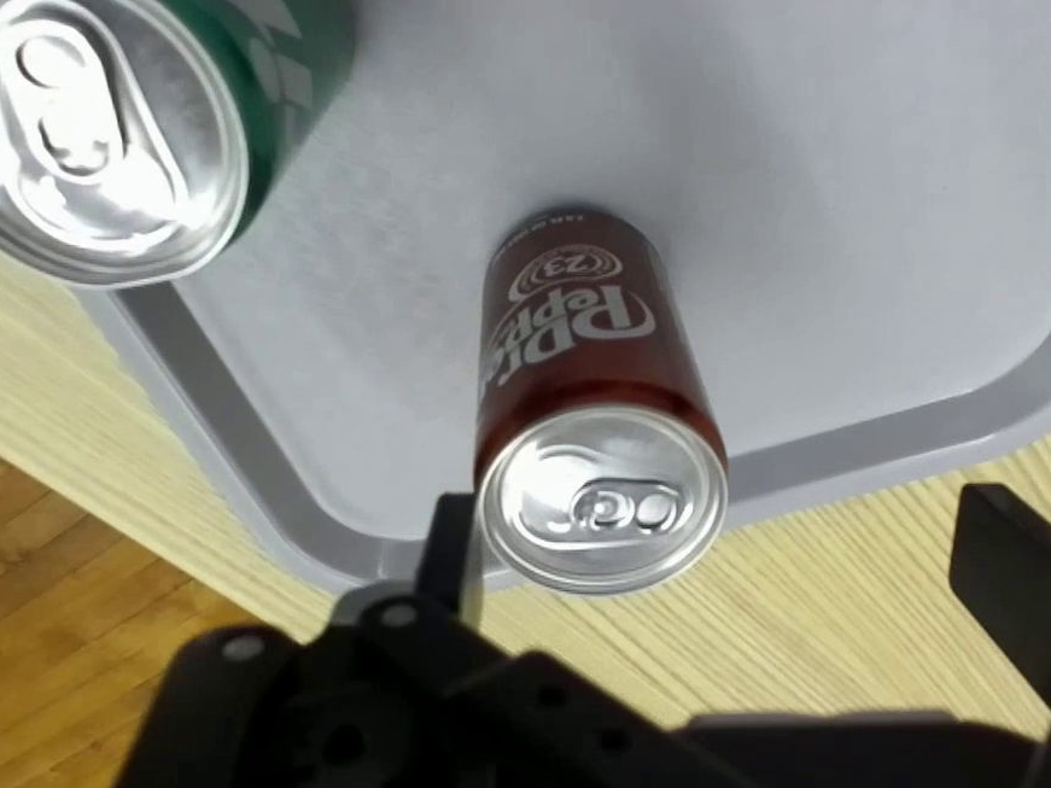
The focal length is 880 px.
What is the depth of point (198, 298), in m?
0.27
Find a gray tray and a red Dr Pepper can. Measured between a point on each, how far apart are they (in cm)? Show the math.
Gray tray: pixel (885, 161), depth ≈ 25.6 cm
Red Dr Pepper can: pixel (600, 454), depth ≈ 18.0 cm
Offset in the image plane ≈ 12.0 cm
Depth offset = 25.6 - 18.0 = 7.6 cm
Straight-line distance = sqrt(offset in the image plane^2 + depth offset^2) = sqrt(12.0^2 + 7.6^2) = 14.2 cm
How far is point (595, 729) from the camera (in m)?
0.08
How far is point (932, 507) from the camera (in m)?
0.34
